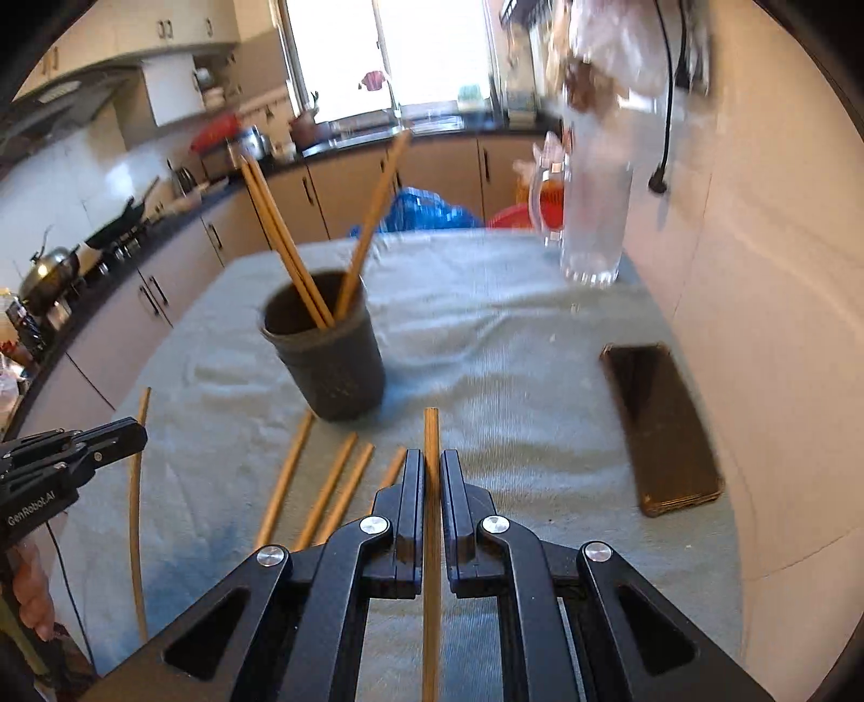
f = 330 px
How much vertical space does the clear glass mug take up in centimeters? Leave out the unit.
14.4

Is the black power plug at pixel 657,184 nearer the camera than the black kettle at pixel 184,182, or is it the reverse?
black power plug

